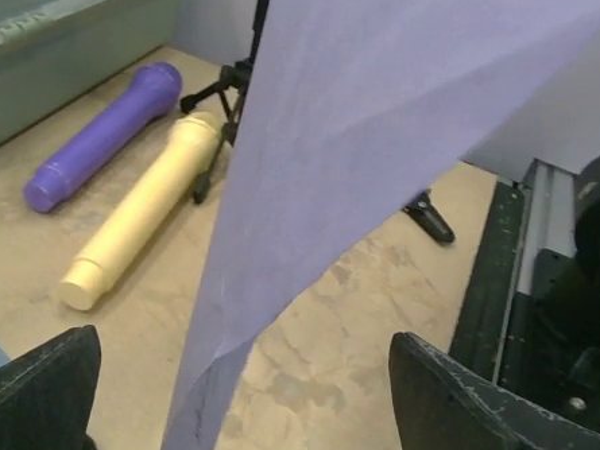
Operator: I'd like the distance from the camera to the spot at pixel column 86, row 344. In mm, please.
Robot: ~134 millimetres
Operator: From where this photo was taken, how far away is the cream microphone seen at column 144, row 212, in mm?
Robot: ~419 millimetres
Operator: Need depth of the spot at pixel column 428, row 251 from the camera. In mm, please.
Robot: ~515 millimetres
Operator: How far from the camera would you say the spot at pixel column 193, row 73 is, in mm?
Robot: ~692 millimetres
Operator: Could you tell me how far apart the cream microphone seen at column 144, row 212 and the purple microphone seen at column 104, row 138 really are, in mm?
Robot: ~105 millimetres
Operator: Find the distance between the purple microphone seen at column 104, row 138 and the camera. In mm, please.
Robot: ~484 millimetres
Operator: In terms of depth, which comes first from the camera: the spot at pixel column 348, row 284 or the spot at pixel column 242, row 419?
Robot: The spot at pixel column 242, row 419
